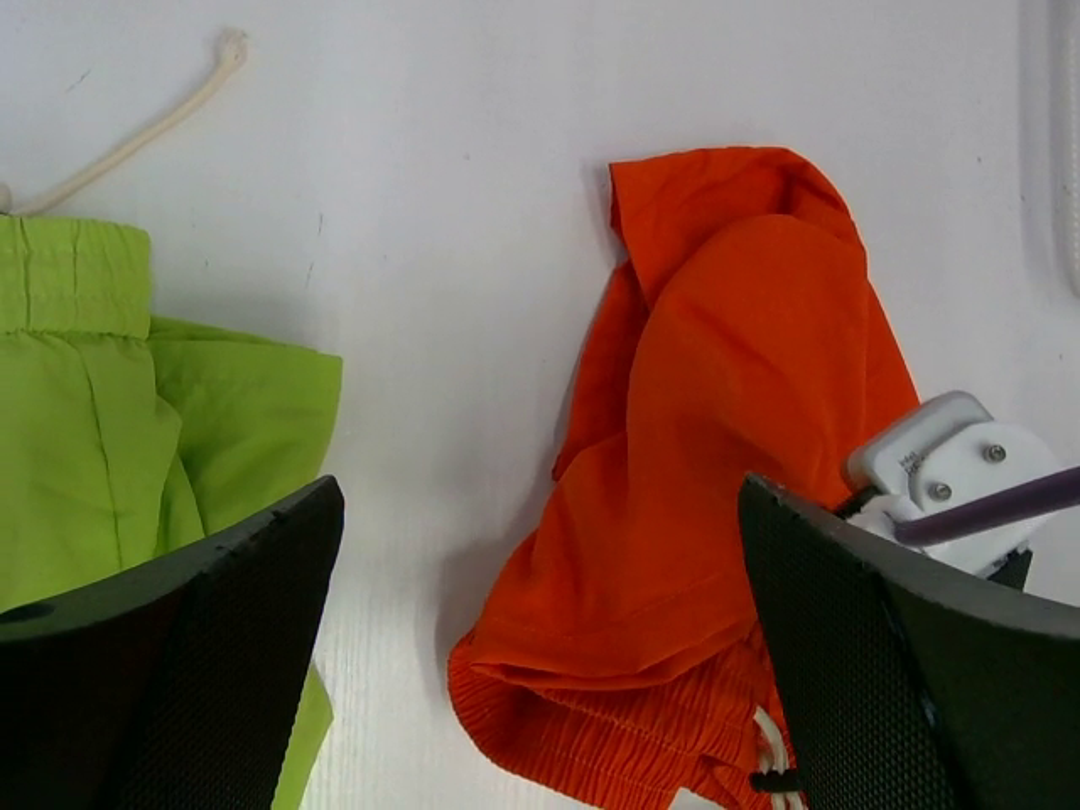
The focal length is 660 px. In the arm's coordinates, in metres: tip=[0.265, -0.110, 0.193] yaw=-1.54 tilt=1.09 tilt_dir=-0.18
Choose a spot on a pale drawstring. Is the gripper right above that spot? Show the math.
Pale drawstring: pixel (233, 43)
Going straight down, the gripper lands at: (404, 500)
Error right in the image ≈ -0.090 m
Error up in the image ≈ 0.217 m
Image right, in the arm's axes = (cos(yaw), sin(yaw)) = (cos(-1.54), sin(-1.54)) = (0.031, -1.000)
Image up, in the arm's axes = (-sin(yaw), cos(yaw)) = (1.000, 0.031)
Move = error right × image right + error up × image up = -0.090 × (0.031, -1.000) + 0.217 × (1.000, 0.031) = (0.214, 0.097) m
New position = tip + move = (0.265, -0.110) + (0.214, 0.097) = (0.479, -0.013) m
Distance to move = √(0.214² + 0.097²) = 0.235 m
Lined up (within 0.02 m)? 0.235 ≥ 0.02, so no
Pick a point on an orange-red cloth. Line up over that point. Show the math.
Orange-red cloth: pixel (613, 675)
Going straight down, the gripper lands at: (404, 500)
Error right in the image ≈ 0.069 m
Error up in the image ≈ -0.069 m
Image right, in the arm's axes = (cos(yaw), sin(yaw)) = (cos(-1.54), sin(-1.54)) = (0.031, -1.000)
Image up, in the arm's axes = (-sin(yaw), cos(yaw)) = (1.000, 0.031)
Move = error right × image right + error up × image up = 0.069 × (0.031, -1.000) + (-0.069) × (1.000, 0.031) = (-0.067, -0.071) m
New position = tip + move = (0.265, -0.110) + (-0.067, -0.071) = (0.198, -0.181) m
Distance to move = √((-0.067)² + (-0.071)²) = 0.098 m
Lined up already (within 0.02 m)? 0.098 ≥ 0.02, so no
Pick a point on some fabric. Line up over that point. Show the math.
Fabric: pixel (152, 431)
Going straight down, the gripper lands at: (404, 500)
Error right in the image ≈ -0.101 m
Error up in the image ≈ 0.024 m
Image right, in the arm's axes = (cos(yaw), sin(yaw)) = (cos(-1.54), sin(-1.54)) = (0.031, -1.000)
Image up, in the arm's axes = (-sin(yaw), cos(yaw)) = (1.000, 0.031)
Move = error right × image right + error up × image up = -0.101 × (0.031, -1.000) + 0.024 × (1.000, 0.031) = (0.021, 0.102) m
New position = tip + move = (0.265, -0.110) + (0.021, 0.102) = (0.286, -0.008) m
Distance to move = √(0.021² + 0.102²) = 0.104 m
Lined up already (within 0.02 m)? 0.104 ≥ 0.02, so no
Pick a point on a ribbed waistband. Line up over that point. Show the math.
Ribbed waistband: pixel (73, 274)
Going straight down, the gripper lands at: (404, 500)
Error right in the image ≈ -0.130 m
Error up in the image ≈ 0.078 m
Image right, in the arm's axes = (cos(yaw), sin(yaw)) = (cos(-1.54), sin(-1.54)) = (0.031, -1.000)
Image up, in the arm's axes = (-sin(yaw), cos(yaw)) = (1.000, 0.031)
Move = error right × image right + error up × image up = -0.130 × (0.031, -1.000) + 0.078 × (1.000, 0.031) = (0.074, 0.132) m
New position = tip + move = (0.265, -0.110) + (0.074, 0.132) = (0.339, 0.022) m
Distance to move = √(0.074² + 0.132²) = 0.151 m
Lined up already (within 0.02 m)? 0.151 ≥ 0.02, so no
